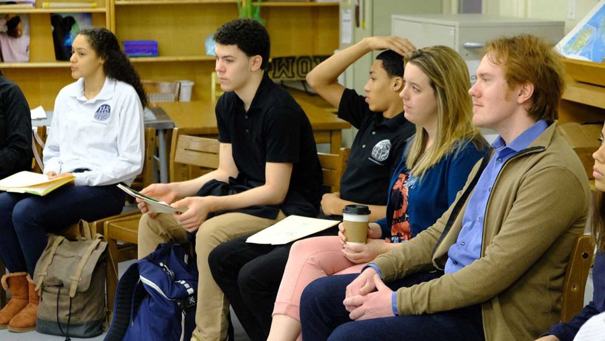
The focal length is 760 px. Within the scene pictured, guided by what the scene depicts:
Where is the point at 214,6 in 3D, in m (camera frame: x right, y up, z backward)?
(-0.76, 1.41, -6.52)

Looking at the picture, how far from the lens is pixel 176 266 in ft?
8.75

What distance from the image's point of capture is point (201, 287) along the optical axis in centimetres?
255

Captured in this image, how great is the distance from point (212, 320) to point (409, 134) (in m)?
0.90

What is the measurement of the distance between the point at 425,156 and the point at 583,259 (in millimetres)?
666

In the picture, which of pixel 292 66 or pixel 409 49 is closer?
pixel 409 49

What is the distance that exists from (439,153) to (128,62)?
1.70m

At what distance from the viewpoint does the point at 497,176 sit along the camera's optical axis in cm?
173

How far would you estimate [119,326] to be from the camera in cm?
269

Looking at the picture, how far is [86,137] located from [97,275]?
1.95 ft

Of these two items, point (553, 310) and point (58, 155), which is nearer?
point (553, 310)

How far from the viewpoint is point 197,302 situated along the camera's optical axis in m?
2.59

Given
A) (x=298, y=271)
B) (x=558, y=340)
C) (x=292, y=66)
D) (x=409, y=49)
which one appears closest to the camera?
(x=558, y=340)

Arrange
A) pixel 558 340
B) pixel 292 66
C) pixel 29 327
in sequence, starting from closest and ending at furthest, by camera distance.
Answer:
1. pixel 558 340
2. pixel 29 327
3. pixel 292 66

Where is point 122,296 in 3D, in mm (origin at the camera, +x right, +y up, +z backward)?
(-635, -446, -2688)

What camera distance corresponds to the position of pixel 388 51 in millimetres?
2572

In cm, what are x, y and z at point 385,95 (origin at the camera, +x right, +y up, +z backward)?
(27, 25, -251)

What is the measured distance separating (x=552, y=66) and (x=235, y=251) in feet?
3.88

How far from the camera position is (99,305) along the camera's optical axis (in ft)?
9.83

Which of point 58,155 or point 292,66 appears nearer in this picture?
point 58,155

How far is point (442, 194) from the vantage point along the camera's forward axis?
7.00ft

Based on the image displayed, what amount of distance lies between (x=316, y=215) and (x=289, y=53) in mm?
4118

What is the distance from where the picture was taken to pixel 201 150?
10.5 feet
